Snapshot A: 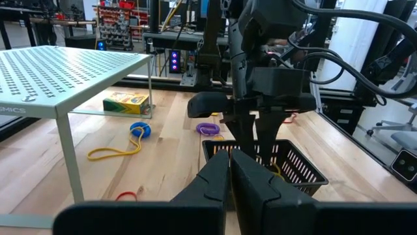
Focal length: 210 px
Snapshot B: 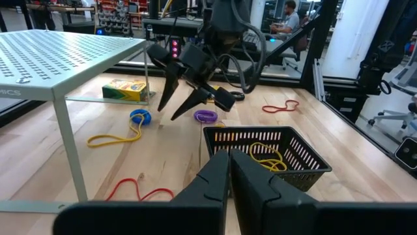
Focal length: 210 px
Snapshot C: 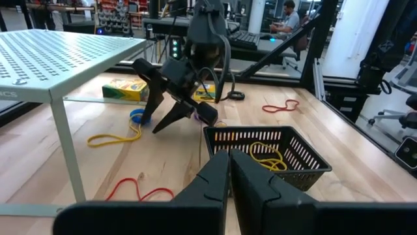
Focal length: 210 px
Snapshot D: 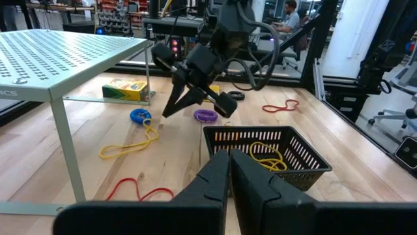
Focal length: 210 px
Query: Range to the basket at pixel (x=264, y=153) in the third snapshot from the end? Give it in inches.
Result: Approximately 14.5 inches.
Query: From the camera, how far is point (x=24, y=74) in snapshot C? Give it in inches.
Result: Approximately 7.7 inches.
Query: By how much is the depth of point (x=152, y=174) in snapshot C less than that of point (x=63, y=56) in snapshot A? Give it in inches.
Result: 2.6 inches.
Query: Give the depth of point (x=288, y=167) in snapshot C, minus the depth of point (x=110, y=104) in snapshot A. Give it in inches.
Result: -7.8 inches.
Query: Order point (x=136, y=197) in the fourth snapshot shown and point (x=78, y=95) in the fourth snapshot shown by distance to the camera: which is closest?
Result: Point (x=136, y=197) in the fourth snapshot shown.
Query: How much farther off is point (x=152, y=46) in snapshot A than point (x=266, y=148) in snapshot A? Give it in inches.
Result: Approximately 36.8 inches.
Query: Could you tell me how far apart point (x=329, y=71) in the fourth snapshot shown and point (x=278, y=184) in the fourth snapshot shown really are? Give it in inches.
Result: Approximately 172.0 inches.
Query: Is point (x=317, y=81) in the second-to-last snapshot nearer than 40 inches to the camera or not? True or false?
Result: True.
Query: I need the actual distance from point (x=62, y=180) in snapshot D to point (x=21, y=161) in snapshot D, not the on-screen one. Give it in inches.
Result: Approximately 3.4 inches.
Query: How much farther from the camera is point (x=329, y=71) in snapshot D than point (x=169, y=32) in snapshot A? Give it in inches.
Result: 98.3 inches.
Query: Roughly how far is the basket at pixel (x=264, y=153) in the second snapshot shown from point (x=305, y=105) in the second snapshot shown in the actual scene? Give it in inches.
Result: Approximately 12.8 inches.
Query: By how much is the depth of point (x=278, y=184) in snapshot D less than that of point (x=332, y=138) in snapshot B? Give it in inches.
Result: 15.3 inches.
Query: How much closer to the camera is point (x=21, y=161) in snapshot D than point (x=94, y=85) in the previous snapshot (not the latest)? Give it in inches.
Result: 11.6 inches.
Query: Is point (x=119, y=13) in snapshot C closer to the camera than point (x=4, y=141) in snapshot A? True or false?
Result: False.
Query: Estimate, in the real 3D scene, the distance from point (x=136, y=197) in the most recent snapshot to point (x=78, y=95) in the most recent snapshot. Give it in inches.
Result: Approximately 15.4 inches.
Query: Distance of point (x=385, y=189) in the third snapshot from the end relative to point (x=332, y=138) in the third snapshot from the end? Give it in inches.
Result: Approximately 5.7 inches.
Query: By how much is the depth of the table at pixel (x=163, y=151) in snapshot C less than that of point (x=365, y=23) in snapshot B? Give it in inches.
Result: 111.4 inches.
